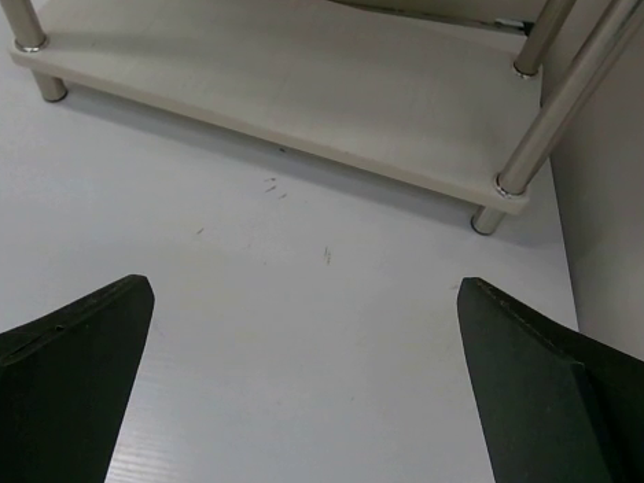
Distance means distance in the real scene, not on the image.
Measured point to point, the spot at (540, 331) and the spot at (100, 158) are 0.50 meters apart.
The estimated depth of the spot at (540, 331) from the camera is 0.10 meters.
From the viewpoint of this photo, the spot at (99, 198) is 0.50 meters away.
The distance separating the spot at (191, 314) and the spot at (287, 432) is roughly 0.13 meters.
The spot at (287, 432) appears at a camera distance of 0.42 meters.
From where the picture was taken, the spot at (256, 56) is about 0.52 meters away.
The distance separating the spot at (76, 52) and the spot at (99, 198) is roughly 0.14 meters.
